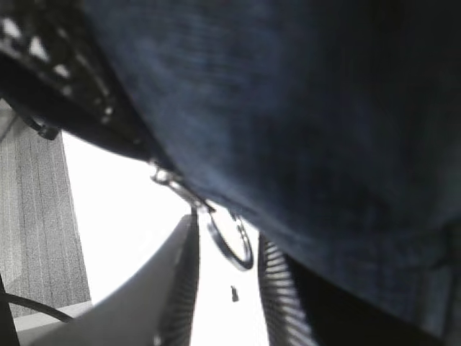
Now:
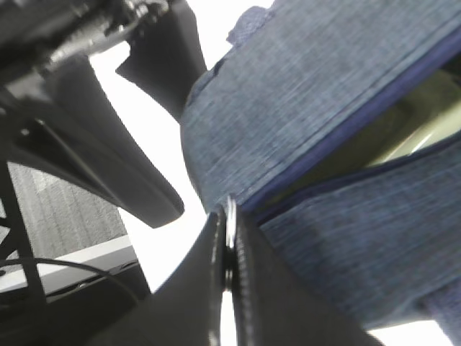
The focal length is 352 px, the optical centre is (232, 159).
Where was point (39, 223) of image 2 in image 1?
[74, 271]
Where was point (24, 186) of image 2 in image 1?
[64, 231]
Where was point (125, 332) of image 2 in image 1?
on the gripper
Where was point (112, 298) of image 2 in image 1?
out of view
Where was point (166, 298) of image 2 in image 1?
on the gripper
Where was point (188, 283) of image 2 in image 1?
on the gripper
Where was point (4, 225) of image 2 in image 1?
out of view
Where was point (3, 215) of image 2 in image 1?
out of view
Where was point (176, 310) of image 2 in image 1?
on the gripper
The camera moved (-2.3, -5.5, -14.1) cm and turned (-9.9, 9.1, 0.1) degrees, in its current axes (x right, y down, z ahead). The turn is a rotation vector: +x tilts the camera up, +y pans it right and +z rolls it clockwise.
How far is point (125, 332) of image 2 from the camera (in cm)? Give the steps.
Match in image 1: it moves with the camera, so can't triangulate
Depth ≈ 5.9 cm
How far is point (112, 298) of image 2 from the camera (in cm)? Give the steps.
Match in image 1: out of view, so can't triangulate
Depth ≈ 63.6 cm
